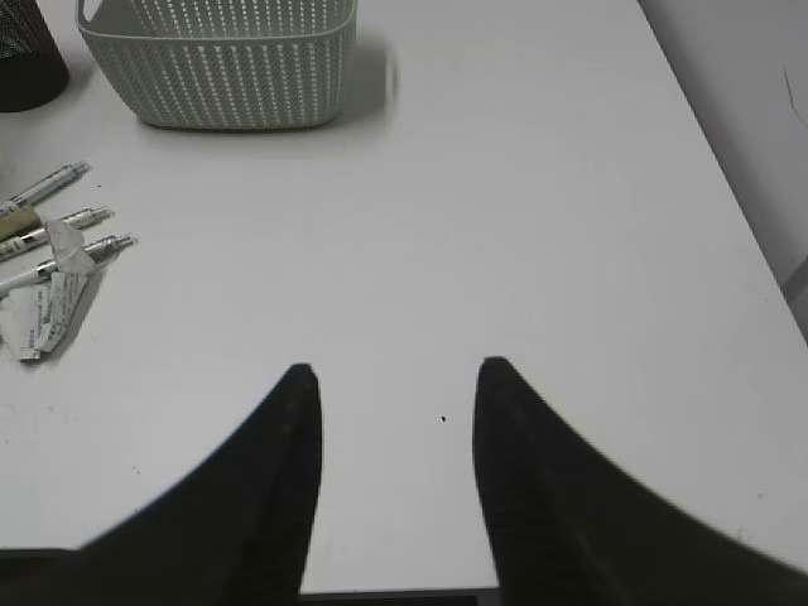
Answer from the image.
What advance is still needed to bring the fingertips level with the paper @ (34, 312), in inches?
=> 10.4 in
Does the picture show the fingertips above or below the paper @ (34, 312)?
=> below
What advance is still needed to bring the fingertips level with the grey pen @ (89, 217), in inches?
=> 13.2 in
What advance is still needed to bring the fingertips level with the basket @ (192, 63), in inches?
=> 15.0 in
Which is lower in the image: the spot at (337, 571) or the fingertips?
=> the spot at (337, 571)
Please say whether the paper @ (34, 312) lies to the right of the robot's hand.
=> nope
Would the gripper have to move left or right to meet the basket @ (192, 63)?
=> left
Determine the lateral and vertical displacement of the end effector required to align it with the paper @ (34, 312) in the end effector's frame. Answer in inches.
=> left: 9.1 in, then down: 4.4 in
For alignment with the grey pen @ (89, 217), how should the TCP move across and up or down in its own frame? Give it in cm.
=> left: 22.0 cm, then down: 7.3 cm
